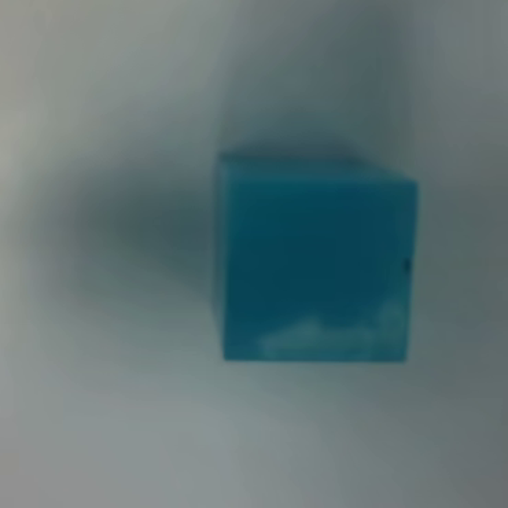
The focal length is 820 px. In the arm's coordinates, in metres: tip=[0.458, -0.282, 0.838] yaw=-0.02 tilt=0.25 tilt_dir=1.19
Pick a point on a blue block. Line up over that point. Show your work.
Blue block: pixel (316, 234)
Spot straight below the gripper: (236, 348)
Error right in the picture: about 0.017 m
Error up in the picture: about 0.023 m
Picture right, in the arm's axes = (cos(yaw), sin(yaw)) = (cos(-0.02), sin(-0.02)) = (1.000, -0.020)
Picture up, in the arm's axes = (-sin(yaw), cos(yaw)) = (0.020, 1.000)
Move = error right * picture right + error up * picture up = 0.017 * (1.000, -0.020) + 0.023 * (0.020, 1.000) = (0.017, 0.023) m
New position = tip + move = (0.458, -0.282) + (0.017, 0.023) = (0.475, -0.259) m
Distance to move = sqrt(0.017^2 + 0.023^2) = 0.029 m
Lined up before the move (within 0.02 m)? 0.029 >= 0.02, so no
